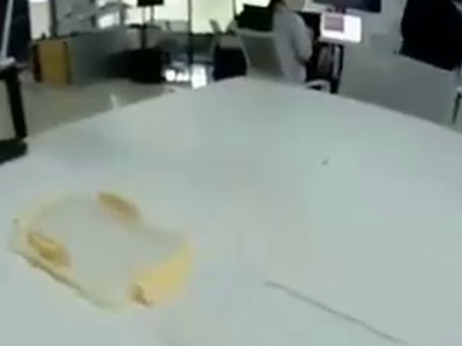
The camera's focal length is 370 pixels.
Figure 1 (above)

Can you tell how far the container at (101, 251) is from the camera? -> 33 cm
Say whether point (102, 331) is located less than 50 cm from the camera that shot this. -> yes
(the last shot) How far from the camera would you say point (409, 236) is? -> 41 cm
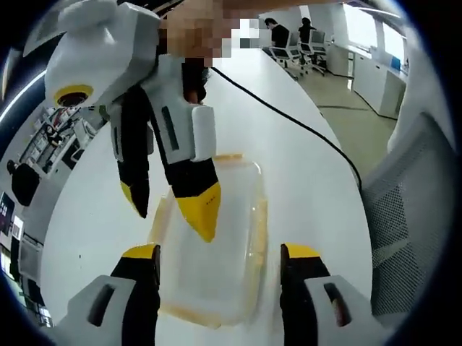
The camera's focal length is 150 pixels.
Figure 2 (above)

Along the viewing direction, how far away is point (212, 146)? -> 9 cm
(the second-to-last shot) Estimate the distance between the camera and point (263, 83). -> 121 cm
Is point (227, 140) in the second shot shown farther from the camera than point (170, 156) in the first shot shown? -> no
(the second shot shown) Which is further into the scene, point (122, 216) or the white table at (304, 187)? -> point (122, 216)
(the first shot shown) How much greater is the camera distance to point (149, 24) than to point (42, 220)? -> 462 cm
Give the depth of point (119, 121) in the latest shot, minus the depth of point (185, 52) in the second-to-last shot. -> -495 cm
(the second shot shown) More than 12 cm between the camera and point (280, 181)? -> yes
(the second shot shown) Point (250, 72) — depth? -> 60 cm
